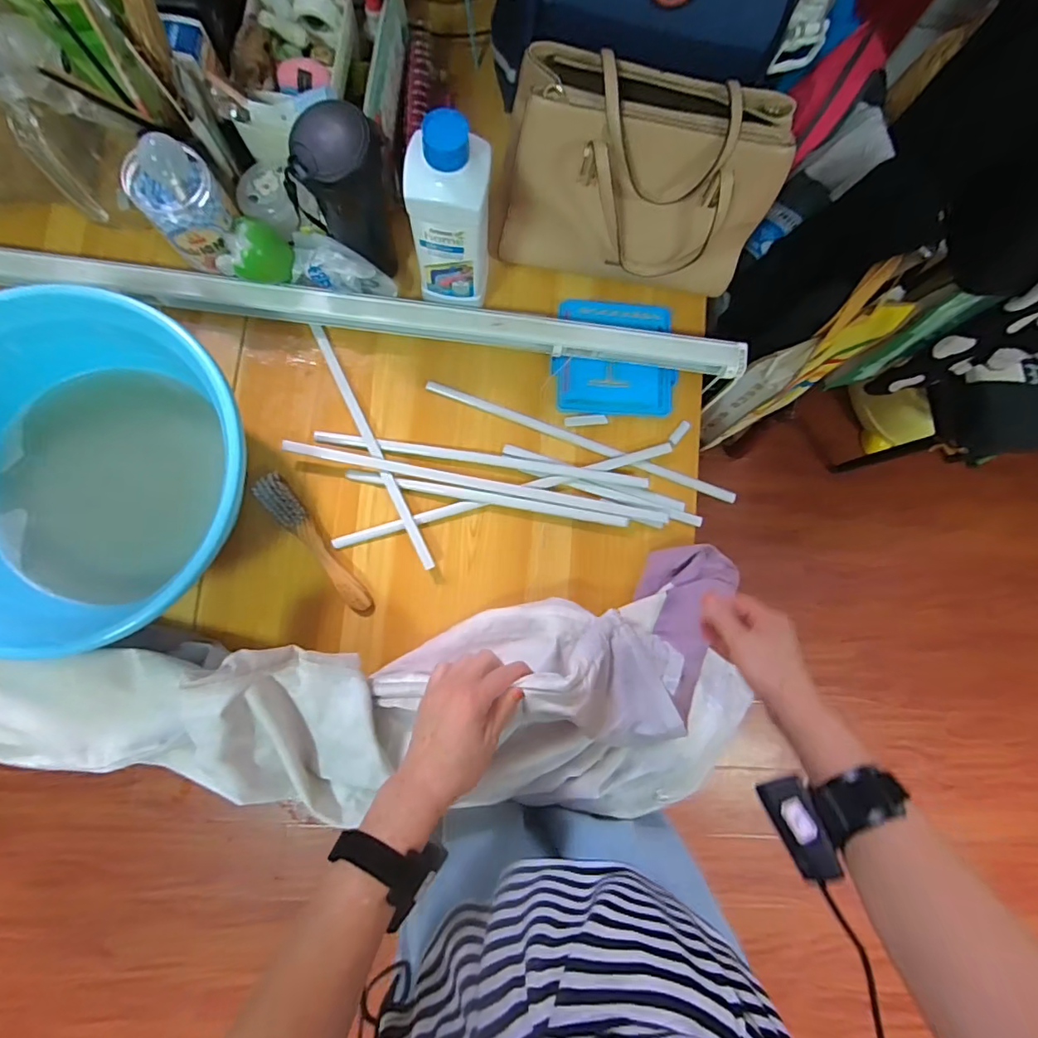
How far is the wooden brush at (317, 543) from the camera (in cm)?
62.4
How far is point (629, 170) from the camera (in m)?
0.543
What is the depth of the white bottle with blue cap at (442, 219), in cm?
56.8
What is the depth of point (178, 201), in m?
0.538
